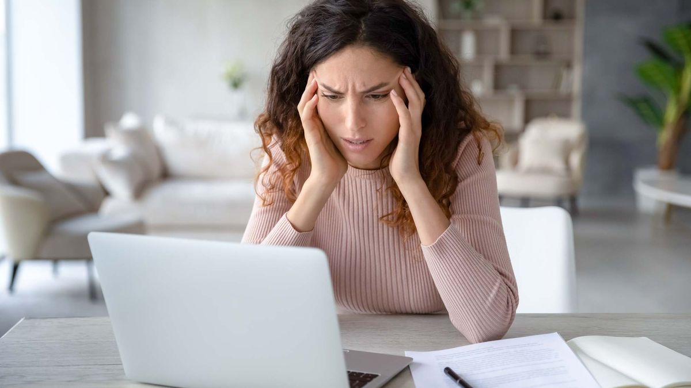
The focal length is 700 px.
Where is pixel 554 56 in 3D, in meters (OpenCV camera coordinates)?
(2.29, -1.52, 7.73)

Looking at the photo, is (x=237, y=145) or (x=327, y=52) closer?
(x=327, y=52)

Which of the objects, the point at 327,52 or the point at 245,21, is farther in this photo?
the point at 245,21

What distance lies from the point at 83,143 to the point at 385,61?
13.4 ft

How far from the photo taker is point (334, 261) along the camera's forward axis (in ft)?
4.75

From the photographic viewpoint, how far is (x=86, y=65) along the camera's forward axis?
6.83m

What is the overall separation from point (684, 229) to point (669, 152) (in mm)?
1190

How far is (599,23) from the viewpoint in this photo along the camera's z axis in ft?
24.3

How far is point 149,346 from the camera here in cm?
92

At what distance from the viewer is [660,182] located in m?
5.81

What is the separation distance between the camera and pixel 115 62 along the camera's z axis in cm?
696

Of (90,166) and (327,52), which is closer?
(327,52)

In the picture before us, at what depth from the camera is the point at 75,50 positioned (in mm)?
6352

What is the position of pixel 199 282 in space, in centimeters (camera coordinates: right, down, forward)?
(-18, 11, 85)

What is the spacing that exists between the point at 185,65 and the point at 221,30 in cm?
51

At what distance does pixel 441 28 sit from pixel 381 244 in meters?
6.52

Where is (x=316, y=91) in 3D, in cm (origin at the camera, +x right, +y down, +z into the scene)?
(-6, -20, 135)

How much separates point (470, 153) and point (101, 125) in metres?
6.27

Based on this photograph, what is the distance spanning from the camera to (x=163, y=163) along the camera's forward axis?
5.24 metres

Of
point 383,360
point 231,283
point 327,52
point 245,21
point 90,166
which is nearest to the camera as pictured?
point 231,283

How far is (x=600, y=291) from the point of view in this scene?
3.96m

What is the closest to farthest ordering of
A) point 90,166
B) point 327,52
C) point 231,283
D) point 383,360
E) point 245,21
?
point 231,283 → point 383,360 → point 327,52 → point 90,166 → point 245,21

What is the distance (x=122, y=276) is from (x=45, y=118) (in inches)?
224
